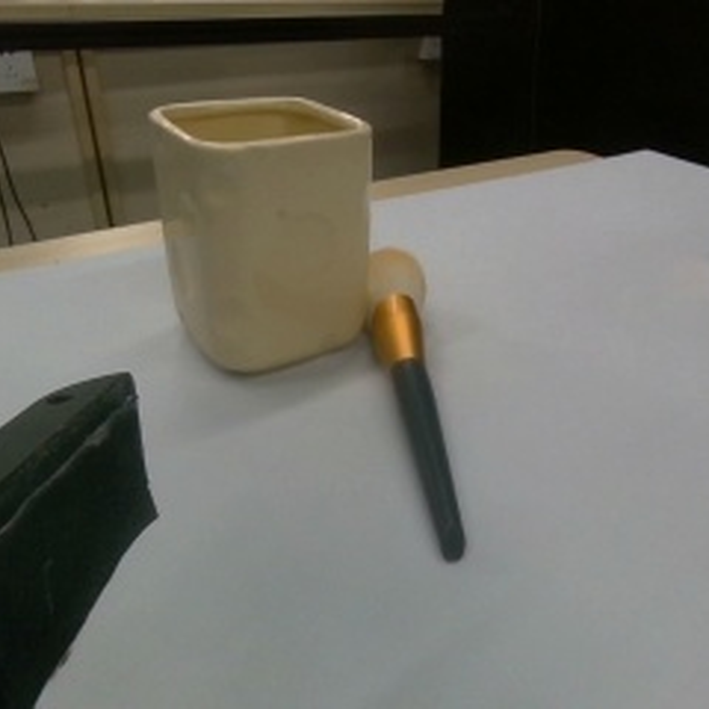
> Planning a pinch grasp on the glossy cream ceramic cup: how wide is it?
[1] 93 millimeters
[2] 62 millimeters
[3] 212 millimeters
[4] 141 millimeters
[1] 93 millimeters
> Looking at this picture, how long is the glossy cream ceramic cup?
[1] 91 millimeters
[2] 62 millimeters
[3] 133 millimeters
[3] 133 millimeters
> How far is the makeup brush near column 397, row 282 from where the picture was taken?
[1] 329 millimeters
[2] 176 millimeters
[1] 329 millimeters
> what depth is the glossy cream ceramic cup at
[1] 248 millimeters
[2] 59 millimeters
[3] 95 millimeters
[4] 154 millimeters
[1] 248 millimeters
